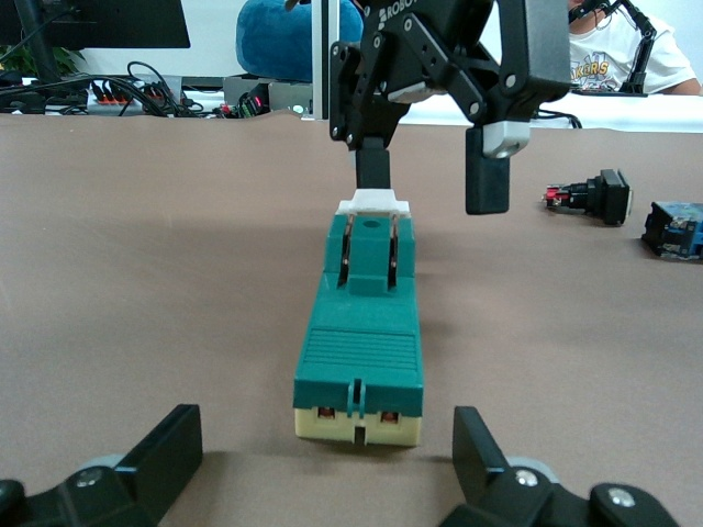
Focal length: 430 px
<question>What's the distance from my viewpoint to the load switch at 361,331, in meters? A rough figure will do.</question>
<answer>Approx. 0.16 meters</answer>
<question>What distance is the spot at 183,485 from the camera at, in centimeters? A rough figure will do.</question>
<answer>Approx. 13 centimeters</answer>
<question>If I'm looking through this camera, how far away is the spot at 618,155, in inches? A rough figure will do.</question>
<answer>Approx. 22 inches</answer>
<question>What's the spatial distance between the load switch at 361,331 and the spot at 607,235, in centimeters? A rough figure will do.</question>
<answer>Approx. 26 centimeters</answer>
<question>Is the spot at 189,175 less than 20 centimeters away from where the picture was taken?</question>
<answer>No</answer>
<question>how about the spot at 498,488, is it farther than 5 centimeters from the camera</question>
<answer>Yes</answer>
